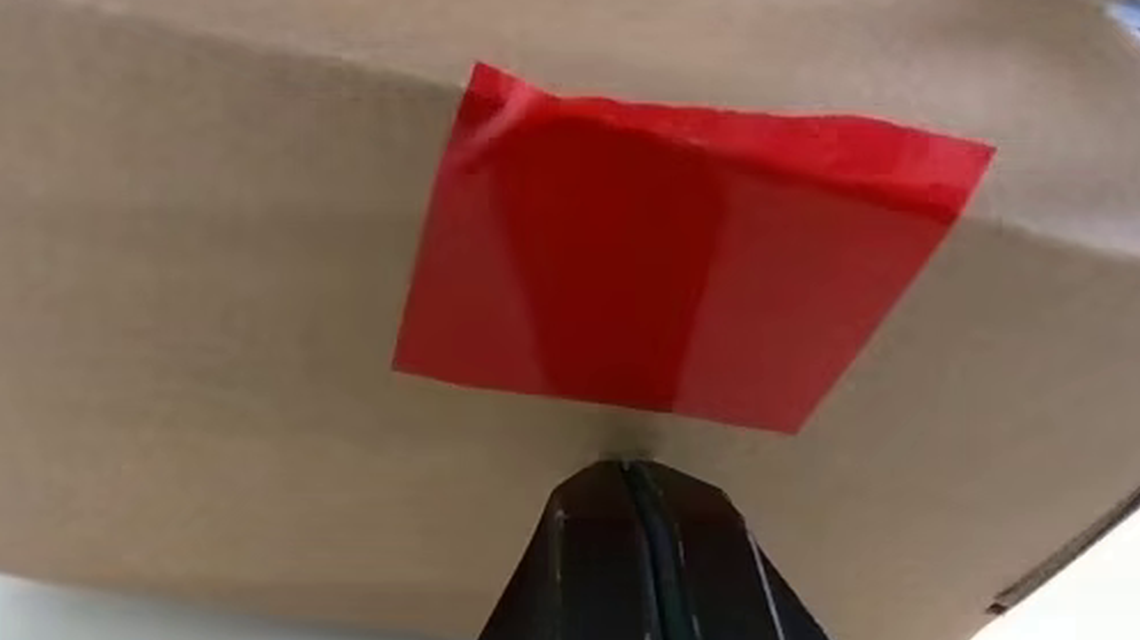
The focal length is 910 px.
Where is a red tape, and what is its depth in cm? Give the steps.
Pixel: (689, 260)
Opposite edges: (428, 216), (907, 287)
Apparent size = sqrt((907 - 428)^2 + (287 - 216)^2) = 484 px
Actual size ≈ 4.0 cm
Distance from the camera = focal length * actual size / apparent size = 910 * 4.0 / 484 = 7.5 cm
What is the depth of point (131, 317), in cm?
7.7
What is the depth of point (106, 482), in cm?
9.4
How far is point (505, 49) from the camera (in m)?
0.067
